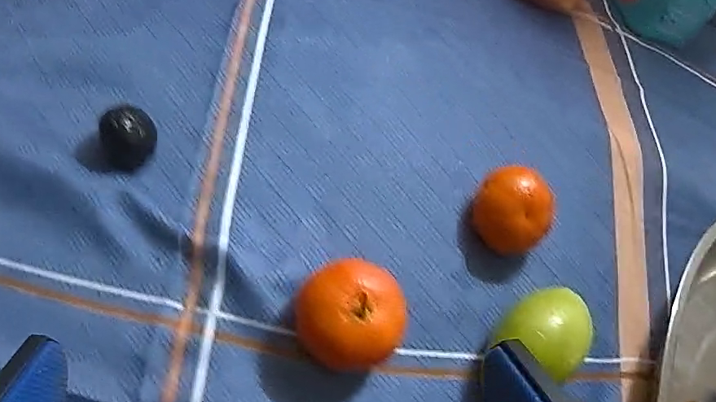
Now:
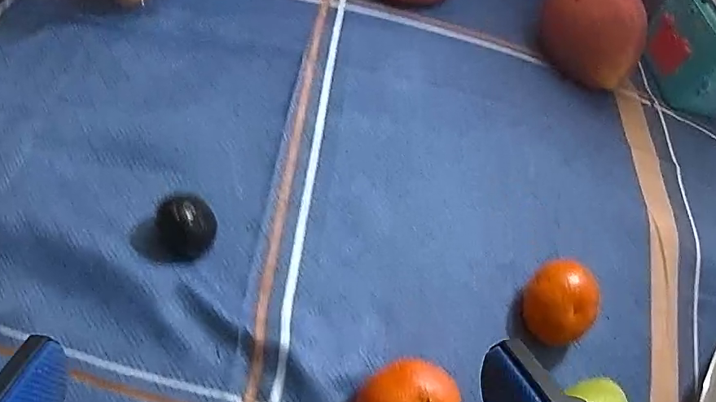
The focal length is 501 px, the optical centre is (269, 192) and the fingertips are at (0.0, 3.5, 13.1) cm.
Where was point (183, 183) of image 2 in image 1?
[127, 98]
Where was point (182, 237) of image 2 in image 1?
[124, 147]
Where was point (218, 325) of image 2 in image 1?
[158, 232]
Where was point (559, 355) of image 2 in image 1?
[513, 264]
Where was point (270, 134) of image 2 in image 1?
[211, 51]
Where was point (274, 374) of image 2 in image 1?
[214, 278]
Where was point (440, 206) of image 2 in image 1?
[385, 115]
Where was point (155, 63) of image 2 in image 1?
out of view
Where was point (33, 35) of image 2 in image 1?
out of view
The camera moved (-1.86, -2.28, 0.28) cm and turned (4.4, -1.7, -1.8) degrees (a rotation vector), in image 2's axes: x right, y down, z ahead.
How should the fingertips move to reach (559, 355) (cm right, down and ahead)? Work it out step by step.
Match in image 1: (513, 264)
Lens distortion: too large to triangulate
Depth ≈ 19.2 cm
Right of the camera ≈ 13.2 cm
Down from the camera ≈ 7.4 cm
Offset = (right, down, depth) - fingertips = (13.2, 7.4, 19.2) - (0.0, 3.5, 13.1) = (13.2, 3.9, 6.1) cm
Would the fingertips close on that exact spot? no
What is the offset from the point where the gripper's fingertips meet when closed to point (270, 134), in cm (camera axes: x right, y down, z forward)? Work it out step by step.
Match in image 1: (211, 51)
Lens distortion: too large to triangulate
Depth ≈ 23.2 cm
Right of the camera = (x - centre x) × depth / focal length = (270 - 269) × 23.2 / 501 = 0.0 cm
Down from the camera = (y - centre y) × depth / focal length = (134 - 192) × 23.2 / 501 = -2.7 cm
Offset = (right, down, depth) - fingertips = (0.0, -2.7, 23.2) - (0.0, 3.5, 13.1) = (0.0, -6.2, 10.1) cm
Would the fingertips close on that exact spot? no
